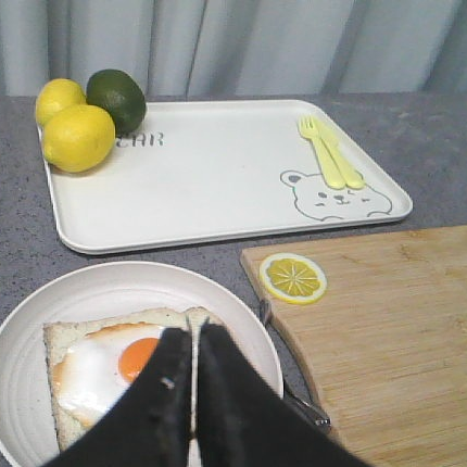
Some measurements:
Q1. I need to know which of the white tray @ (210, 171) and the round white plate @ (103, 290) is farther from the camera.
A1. the white tray

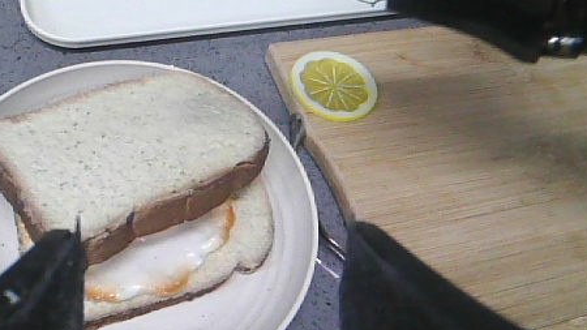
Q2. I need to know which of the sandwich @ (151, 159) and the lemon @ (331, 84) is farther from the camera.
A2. the lemon

